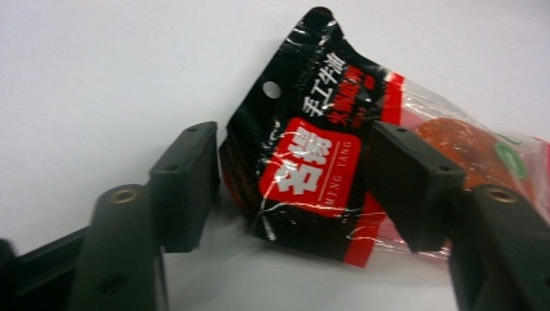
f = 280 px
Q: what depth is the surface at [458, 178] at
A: Approximately 6.7 cm
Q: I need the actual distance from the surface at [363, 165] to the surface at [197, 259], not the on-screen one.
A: Approximately 7.0 cm
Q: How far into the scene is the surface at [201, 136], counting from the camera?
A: Approximately 8.9 cm
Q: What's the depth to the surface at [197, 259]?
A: Approximately 9.2 cm
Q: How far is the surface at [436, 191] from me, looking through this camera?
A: Approximately 6.7 cm
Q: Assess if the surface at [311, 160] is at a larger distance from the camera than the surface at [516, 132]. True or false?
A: False
